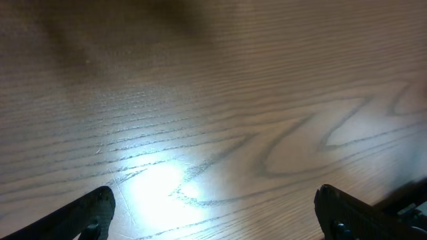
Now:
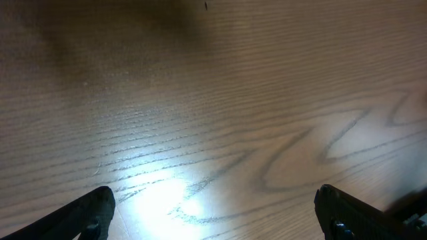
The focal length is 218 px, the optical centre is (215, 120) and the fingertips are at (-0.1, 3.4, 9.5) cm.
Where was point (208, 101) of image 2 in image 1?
[210, 83]
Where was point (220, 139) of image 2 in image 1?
[221, 122]
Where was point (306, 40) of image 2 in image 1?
[309, 25]
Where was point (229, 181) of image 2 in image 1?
[230, 164]
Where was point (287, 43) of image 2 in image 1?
[290, 28]
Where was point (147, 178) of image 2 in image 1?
[148, 159]
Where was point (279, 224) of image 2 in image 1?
[279, 209]
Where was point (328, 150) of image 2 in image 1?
[328, 137]
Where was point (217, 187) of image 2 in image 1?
[217, 170]
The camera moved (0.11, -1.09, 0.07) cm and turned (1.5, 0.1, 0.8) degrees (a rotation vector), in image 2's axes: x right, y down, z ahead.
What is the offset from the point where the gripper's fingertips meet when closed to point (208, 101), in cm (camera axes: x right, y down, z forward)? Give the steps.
In image 1: (210, 83)
Lens distortion: small
With the camera's turn undone = (210, 83) rotated by (-1.5, -0.1, -0.8) degrees = (209, 89)
Shift in y = 89 - 101 = -12 px
Pixels from centre = 89 - 120 = -31 px
Depth = (focal length · move down - pixels from centre · move ahead) / shift = (218 · (-1.09) - (-31) · 0.07) / (-12) = (-237.62 - (-2.17)) / (-12) = -235.45 / (-12) = 19.6 cm
Right of the camera = (x - centre x) · depth / focal length = (208 - 215) · 19.6 / 218 = -0.6 cm
Down from the camera = (y - centre y) · depth / focal length = (101 - 120) · 19.6 / 218 = -1.7 cm
From the fingertips = (right, down, depth) - fingertips = (-0.6, -1.7, 19.6) - (-0.1, 3.4, 9.5) = (-0.5, -5.1, 10.1) cm
If I closed now, would that point be between the fingertips? no
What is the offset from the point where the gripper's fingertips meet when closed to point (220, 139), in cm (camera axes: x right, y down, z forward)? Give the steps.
In image 1: (221, 122)
Lens distortion: small
With the camera's turn undone = (221, 122) rotated by (-1.5, -0.1, -0.8) degrees = (221, 128)
Shift in y = 128 - 139 = -11 px
Pixels from centre = 128 - 120 = 8 px
Depth = (focal length · move down - pixels from centre · move ahead) / shift = (218 · (-1.09) - 8 · 0.07) / (-11) = (-237.62 - 0.56) / (-11) = -238.18 / (-11) = 21.7 cm
Right of the camera = (x - centre x) · depth / focal length = (220 - 215) · 21.7 / 218 = 0.5 cm
Down from the camera = (y - centre y) · depth / focal length = (139 - 120) · 21.7 / 218 = 1.9 cm
From the fingertips = (right, down, depth) - fingertips = (0.5, 1.9, 21.7) - (-0.1, 3.4, 9.5) = (0.6, -1.5, 12.2) cm
If I closed now, would that point be between the fingertips? no
